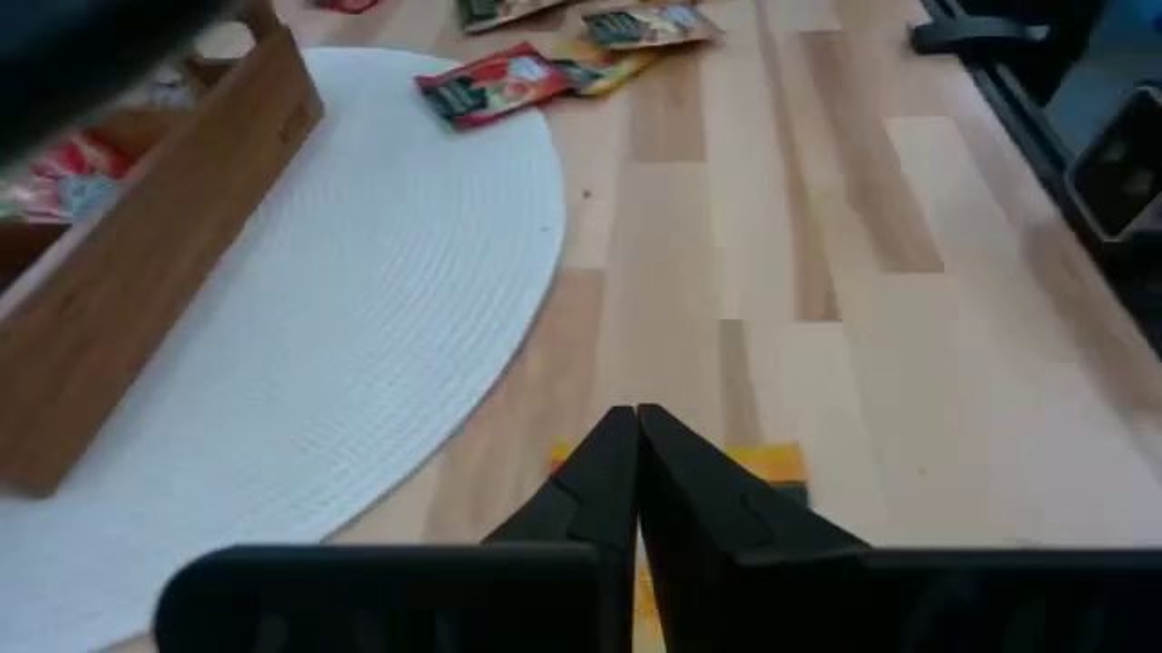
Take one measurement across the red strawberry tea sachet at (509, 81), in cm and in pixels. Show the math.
Real span ≈ 7.7 cm
Edge pixels: (431, 106), (556, 67)
Span in pixels = √((556 - 431)² + (106 - 67)²) = 131 px
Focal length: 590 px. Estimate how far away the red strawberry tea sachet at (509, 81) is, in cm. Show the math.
Distance from the camera = focal length × real span / span in pixels = 590 × 7.7 / 131 = 34.7 cm
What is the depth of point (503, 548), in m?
0.036
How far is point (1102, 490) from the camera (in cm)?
18.3
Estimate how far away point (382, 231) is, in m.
0.273
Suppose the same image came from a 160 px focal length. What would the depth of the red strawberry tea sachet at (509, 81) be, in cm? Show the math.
Distance from the camera = focal length × real span / span in pixels = 160 × 7.7 / 131 = 9.4 cm
